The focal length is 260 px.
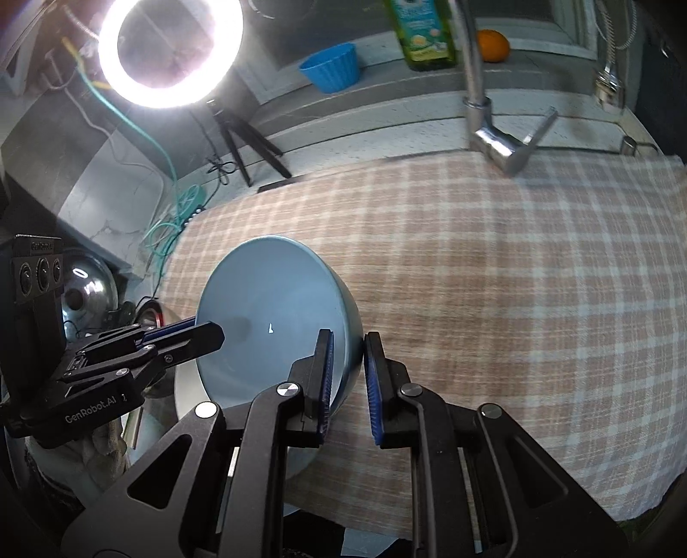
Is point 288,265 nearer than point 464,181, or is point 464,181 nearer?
point 288,265

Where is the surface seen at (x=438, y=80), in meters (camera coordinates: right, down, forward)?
(0.151, -0.307, 0.327)

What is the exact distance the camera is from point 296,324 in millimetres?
154

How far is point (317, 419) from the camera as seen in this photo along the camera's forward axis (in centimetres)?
6.9

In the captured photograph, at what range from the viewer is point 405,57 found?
0.32 m

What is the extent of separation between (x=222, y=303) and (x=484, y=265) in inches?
8.71

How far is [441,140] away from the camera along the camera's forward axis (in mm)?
361

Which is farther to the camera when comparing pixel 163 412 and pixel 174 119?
pixel 174 119

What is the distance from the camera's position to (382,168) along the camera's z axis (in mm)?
337

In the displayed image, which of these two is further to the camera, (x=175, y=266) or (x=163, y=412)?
(x=175, y=266)

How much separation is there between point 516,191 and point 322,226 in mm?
236

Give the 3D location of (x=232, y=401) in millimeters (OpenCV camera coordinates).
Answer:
(-68, 78, 135)

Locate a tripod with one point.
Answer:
[170,52]

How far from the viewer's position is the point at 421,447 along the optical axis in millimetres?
54

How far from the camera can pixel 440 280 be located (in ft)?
0.77

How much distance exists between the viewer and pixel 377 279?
26.3 centimetres

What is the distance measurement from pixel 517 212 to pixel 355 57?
37.1 centimetres
